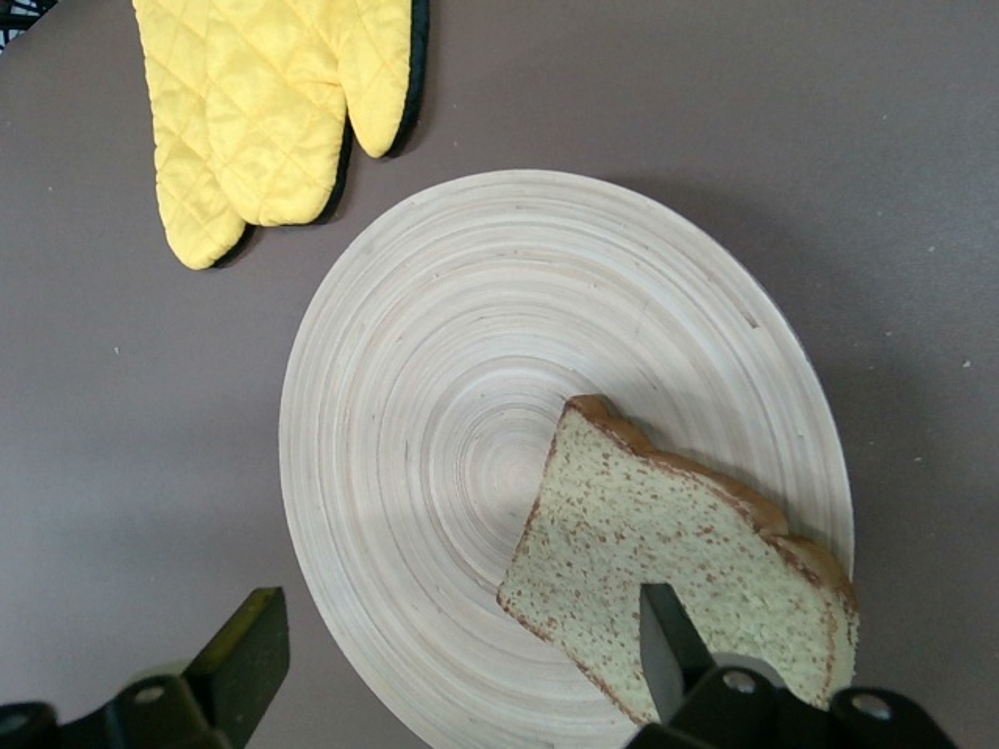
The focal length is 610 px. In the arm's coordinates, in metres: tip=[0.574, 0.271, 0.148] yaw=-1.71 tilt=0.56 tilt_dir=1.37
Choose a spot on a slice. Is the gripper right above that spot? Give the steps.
Slice: pixel (626, 515)
Where the gripper would land: (619, 492)
Gap right in the picture ≈ 0.003 m
Gap up in the picture ≈ -0.010 m
Picture right, in the arm's axes = (cos(yaw), sin(yaw)) = (cos(-1.71), sin(-1.71)) = (-0.139, -0.990)
Picture up, in the arm's axes = (-sin(yaw), cos(yaw)) = (0.990, -0.139)
Move = gap right × picture right + gap up × picture up = 0.003 × (-0.139, -0.990) + (-0.010) × (0.990, -0.139) = (-0.010, -0.002) m
Goal = tip + move = (0.574, 0.271) + (-0.010, -0.002) = (0.564, 0.269) m
Distance to move = √((-0.010)² + (-0.002)²) = 0.010 m
Lined up (within 0.02 m)? 0.010 < 0.02, so yes
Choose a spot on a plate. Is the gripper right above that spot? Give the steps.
Plate: pixel (504, 295)
Where the gripper would land: (619, 492)
Gap right in the picture ≈ -0.063 m
Gap up in the picture ≈ 0.088 m
Picture right, in the arm's axes = (cos(yaw), sin(yaw)) = (cos(-1.71), sin(-1.71)) = (-0.139, -0.990)
Picture up, in the arm's axes = (-sin(yaw), cos(yaw)) = (0.990, -0.139)
Move = gap right × picture right + gap up × picture up = -0.063 × (-0.139, -0.990) + 0.088 × (0.990, -0.139) = (0.096, 0.050) m
Goal = tip + move = (0.574, 0.271) + (0.096, 0.050) = (0.670, 0.321) m
Distance to move = √(0.096² + 0.050²) = 0.108 m
Lined up (within 0.02 m)? 0.108 ≥ 0.02, so no
